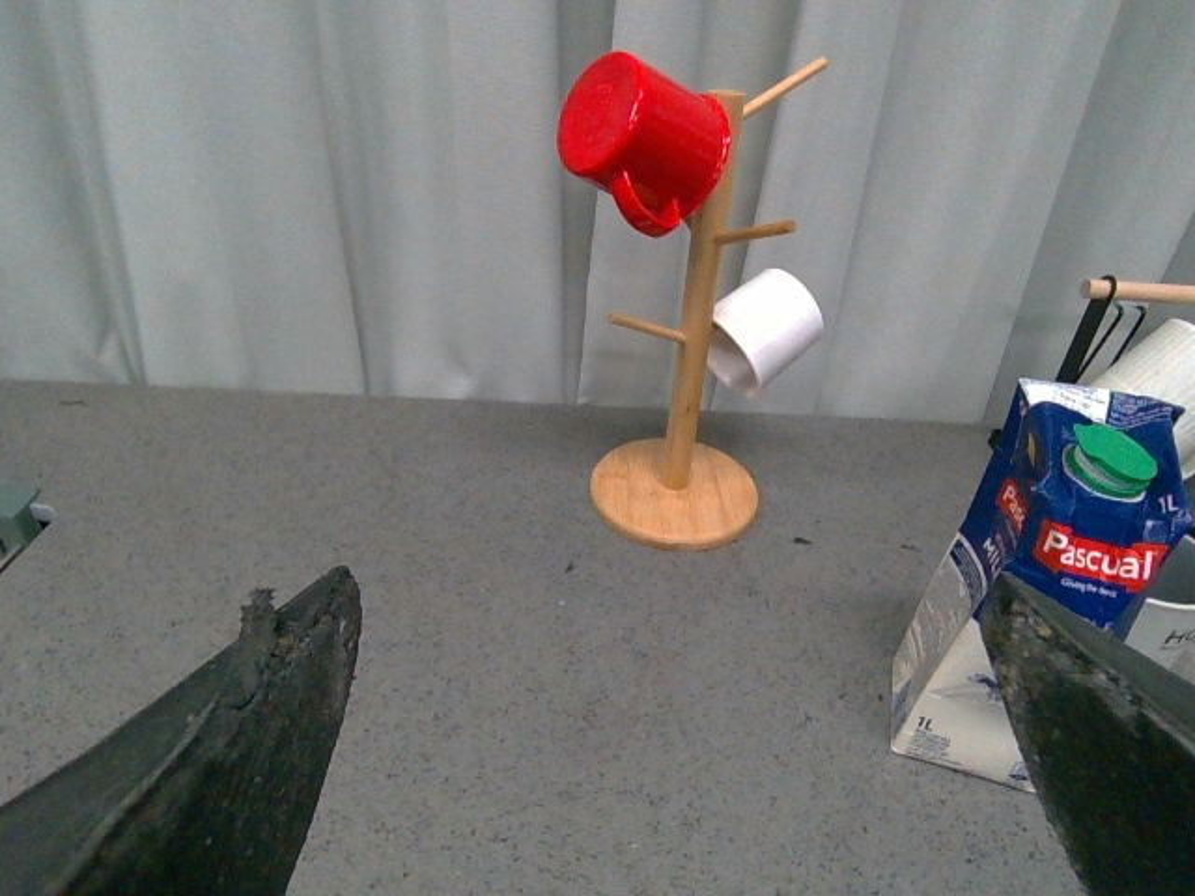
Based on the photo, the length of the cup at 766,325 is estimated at 4 in.
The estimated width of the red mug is 4 in.
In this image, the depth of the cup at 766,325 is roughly 20 in.
